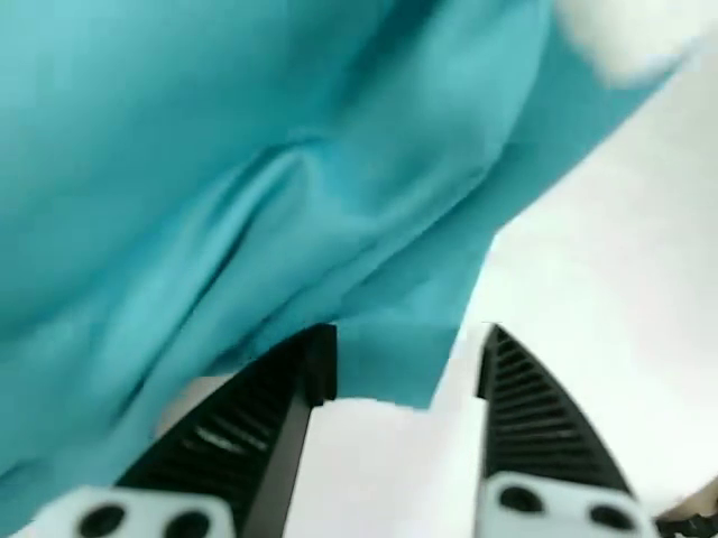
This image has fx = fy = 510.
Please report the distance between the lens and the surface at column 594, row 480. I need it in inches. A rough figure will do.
3
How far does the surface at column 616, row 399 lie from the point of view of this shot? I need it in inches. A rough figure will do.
7
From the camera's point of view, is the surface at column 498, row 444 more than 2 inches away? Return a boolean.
true
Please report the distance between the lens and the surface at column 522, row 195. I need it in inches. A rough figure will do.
5
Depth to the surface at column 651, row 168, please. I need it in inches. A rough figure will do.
5
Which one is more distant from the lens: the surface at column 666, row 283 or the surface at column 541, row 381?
surface at column 666, row 283
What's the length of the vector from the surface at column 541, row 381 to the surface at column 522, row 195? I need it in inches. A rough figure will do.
2
